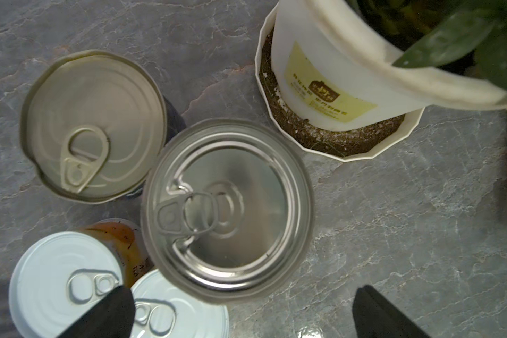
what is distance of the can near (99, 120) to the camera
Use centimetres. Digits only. 11.9
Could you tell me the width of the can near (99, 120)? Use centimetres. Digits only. 7.1
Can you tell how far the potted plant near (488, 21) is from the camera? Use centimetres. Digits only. 7.4
